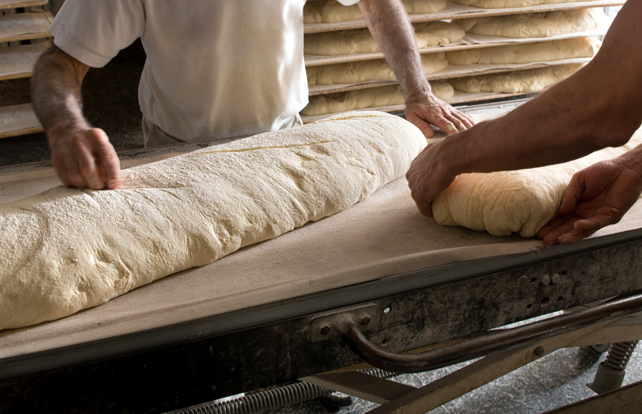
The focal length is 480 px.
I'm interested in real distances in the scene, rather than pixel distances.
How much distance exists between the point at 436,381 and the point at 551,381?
1195 mm

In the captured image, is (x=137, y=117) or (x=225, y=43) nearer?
(x=225, y=43)

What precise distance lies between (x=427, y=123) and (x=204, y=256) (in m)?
1.13

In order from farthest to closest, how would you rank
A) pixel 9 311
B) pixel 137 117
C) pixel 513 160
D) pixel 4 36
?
pixel 137 117
pixel 4 36
pixel 513 160
pixel 9 311

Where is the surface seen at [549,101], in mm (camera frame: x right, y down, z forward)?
(503, -232, 1058)

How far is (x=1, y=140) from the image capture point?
340 cm

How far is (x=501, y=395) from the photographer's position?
2098 millimetres

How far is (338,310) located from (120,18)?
1.31m

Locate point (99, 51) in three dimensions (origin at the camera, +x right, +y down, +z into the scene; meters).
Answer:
(-0.76, -0.54, 1.65)

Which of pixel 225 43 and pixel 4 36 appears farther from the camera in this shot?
pixel 4 36

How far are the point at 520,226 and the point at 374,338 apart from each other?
19.0 inches

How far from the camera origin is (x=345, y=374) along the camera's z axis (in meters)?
1.38

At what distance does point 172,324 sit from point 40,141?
3.16 metres

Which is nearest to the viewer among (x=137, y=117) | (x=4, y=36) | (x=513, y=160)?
(x=513, y=160)

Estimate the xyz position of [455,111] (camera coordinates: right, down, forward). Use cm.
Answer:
(54, -38, 191)

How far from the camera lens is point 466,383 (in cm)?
131

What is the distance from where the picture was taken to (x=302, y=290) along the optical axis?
3.25 ft

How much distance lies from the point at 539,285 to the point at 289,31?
1327 mm

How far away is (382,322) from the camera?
102 centimetres

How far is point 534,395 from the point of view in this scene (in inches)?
82.7

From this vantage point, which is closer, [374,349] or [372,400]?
[374,349]

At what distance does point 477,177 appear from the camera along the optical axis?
53.1 inches

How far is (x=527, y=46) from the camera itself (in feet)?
11.3
